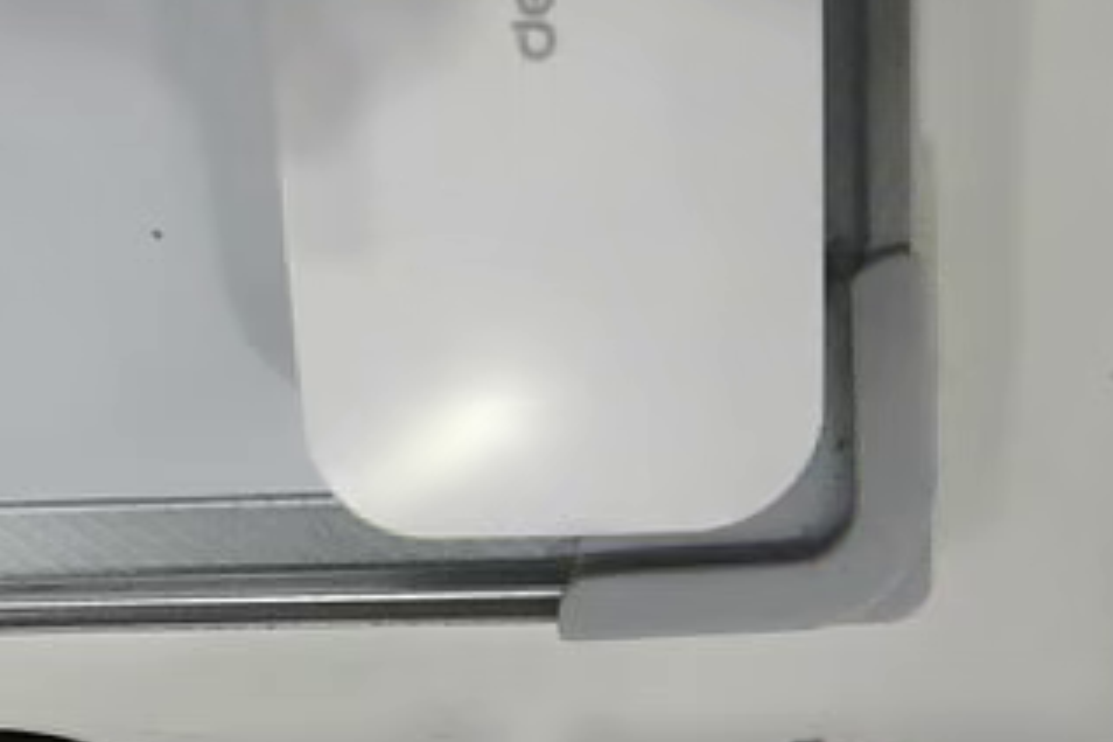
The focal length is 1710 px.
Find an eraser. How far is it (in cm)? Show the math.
Pixel: (551, 82)
Edges: (276, 137), (819, 128)
Size in pixels = √((819 − 276)² + (137 − 128)²) = 543 px
Actual size ≈ 6.1 cm
Depth = focal length × actual size ÷ size in pixels = 1710 × 6.1 ÷ 543 = 19.2 cm
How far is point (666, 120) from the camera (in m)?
0.192
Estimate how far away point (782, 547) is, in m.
0.228
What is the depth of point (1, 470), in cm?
24.6
